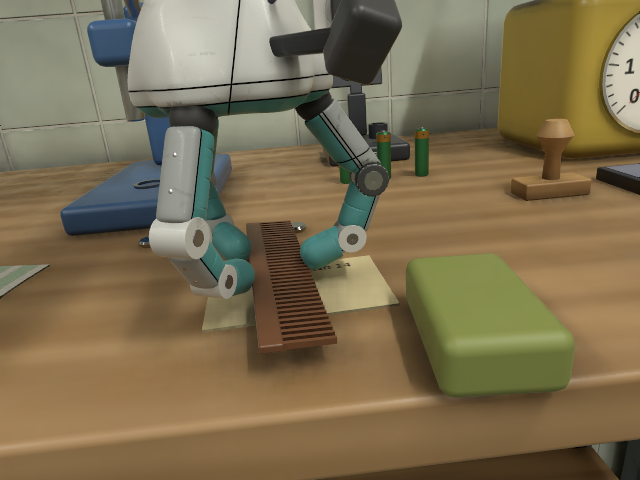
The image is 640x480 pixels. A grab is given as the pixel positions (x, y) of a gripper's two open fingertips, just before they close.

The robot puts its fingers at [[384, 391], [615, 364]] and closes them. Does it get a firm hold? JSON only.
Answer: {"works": true}

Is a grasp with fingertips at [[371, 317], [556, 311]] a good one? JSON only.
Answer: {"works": true}

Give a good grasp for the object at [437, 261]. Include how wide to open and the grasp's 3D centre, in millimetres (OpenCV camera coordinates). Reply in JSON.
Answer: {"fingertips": [[389, 349], [578, 347]], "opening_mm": 74, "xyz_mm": [65, 44, 189]}

